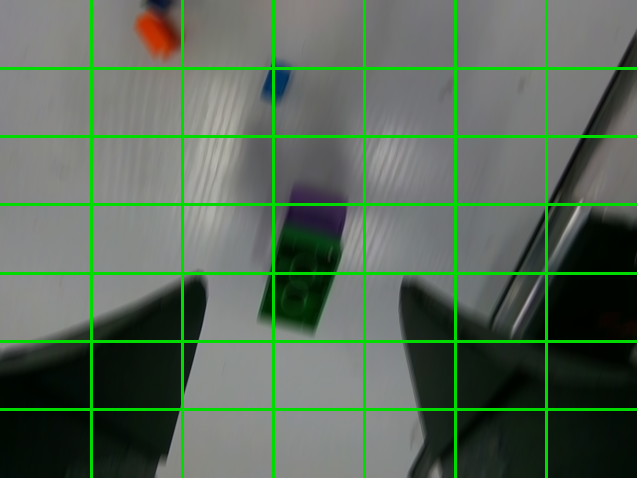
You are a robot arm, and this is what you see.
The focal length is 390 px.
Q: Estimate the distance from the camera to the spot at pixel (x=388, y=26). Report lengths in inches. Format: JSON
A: {"answer_in": 7.5}
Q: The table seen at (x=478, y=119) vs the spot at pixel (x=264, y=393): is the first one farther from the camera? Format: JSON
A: {"answer": false}
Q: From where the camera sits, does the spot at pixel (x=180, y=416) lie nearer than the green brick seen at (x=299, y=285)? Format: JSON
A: {"answer": false}
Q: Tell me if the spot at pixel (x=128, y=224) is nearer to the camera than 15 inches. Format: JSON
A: {"answer": true}
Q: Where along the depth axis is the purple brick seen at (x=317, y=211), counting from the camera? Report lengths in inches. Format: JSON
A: {"answer_in": 8.2}
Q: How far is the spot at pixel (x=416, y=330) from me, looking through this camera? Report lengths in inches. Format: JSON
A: {"answer_in": 5.1}
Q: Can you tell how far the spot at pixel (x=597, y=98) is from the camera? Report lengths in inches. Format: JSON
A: {"answer_in": 8.2}
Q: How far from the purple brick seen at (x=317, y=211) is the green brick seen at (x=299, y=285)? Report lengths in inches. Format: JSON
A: {"answer_in": 1.6}
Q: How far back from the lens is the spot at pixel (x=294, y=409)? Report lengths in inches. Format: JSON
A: {"answer_in": 10.9}
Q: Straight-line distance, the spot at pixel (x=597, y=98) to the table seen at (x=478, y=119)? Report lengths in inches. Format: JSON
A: {"answer_in": 2.6}
